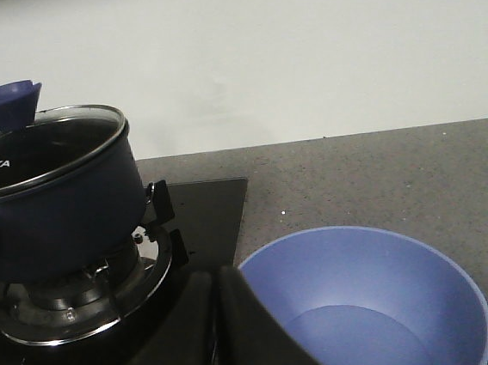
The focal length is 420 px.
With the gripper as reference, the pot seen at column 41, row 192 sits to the left.
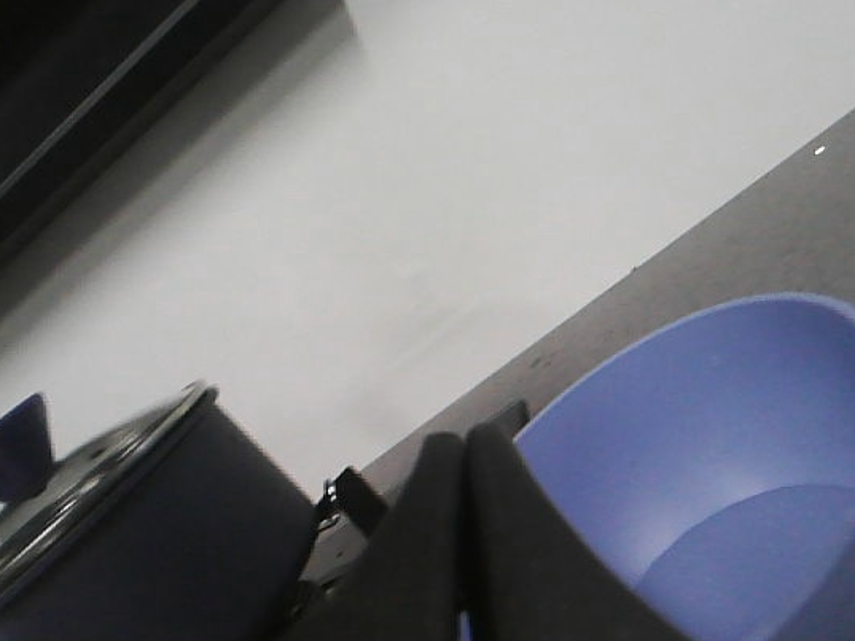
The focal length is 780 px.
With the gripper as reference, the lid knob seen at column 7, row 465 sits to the left.
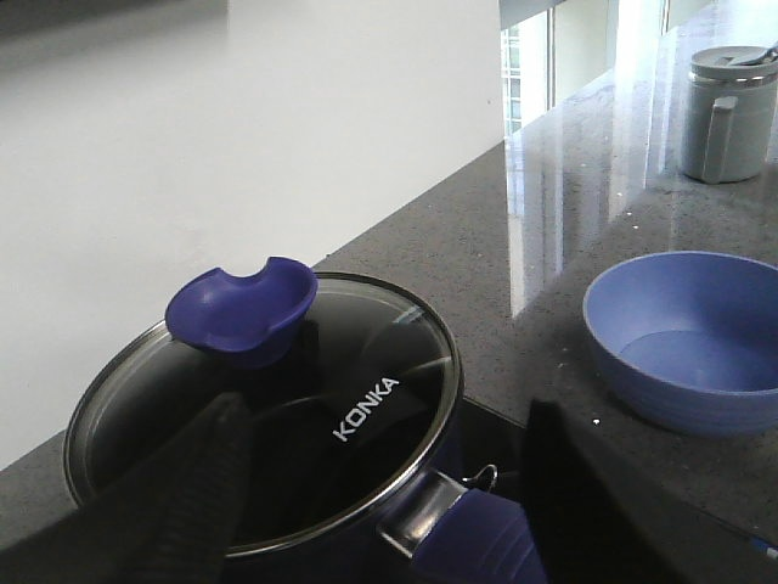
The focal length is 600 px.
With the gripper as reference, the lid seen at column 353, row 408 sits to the left.
